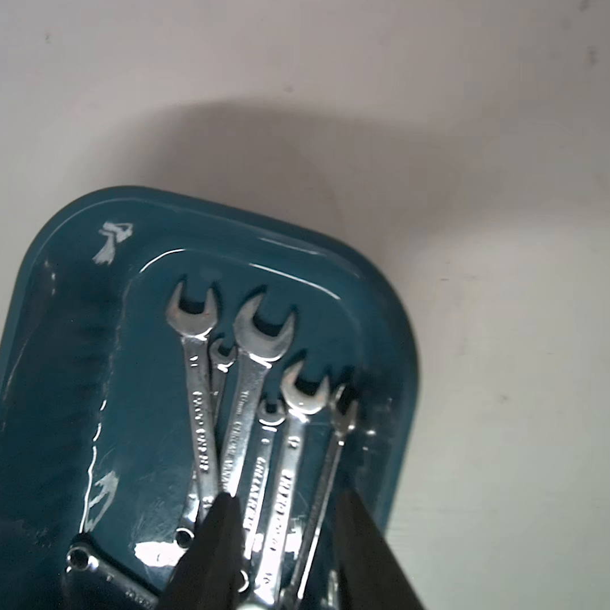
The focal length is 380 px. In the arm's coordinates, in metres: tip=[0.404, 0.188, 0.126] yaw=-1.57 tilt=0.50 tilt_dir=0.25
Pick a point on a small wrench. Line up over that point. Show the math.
Small wrench: at (344, 417)
Going straight down, the gripper lands at: (310, 398)
Offset right in the image ≈ 0.018 m
Offset up in the image ≈ -0.008 m
Image right, in the arm's axes = (cos(yaw), sin(yaw)) = (cos(-1.57), sin(-1.57)) = (0.001, -1.000)
Image up, in the arm's axes = (-sin(yaw), cos(yaw)) = (1.000, 0.001)
Move = offset right × image right + offset up × image up = 0.018 × (0.001, -1.000) + (-0.008) × (1.000, 0.001) = (-0.008, -0.018) m
New position = tip + move = (0.404, 0.188) + (-0.008, -0.018) = (0.396, 0.170) m
Distance to move = √((-0.008)² + (-0.018)²) = 0.01970 m
Lined up already (within 0.02 m)? 0.01970 < 0.02, so yes
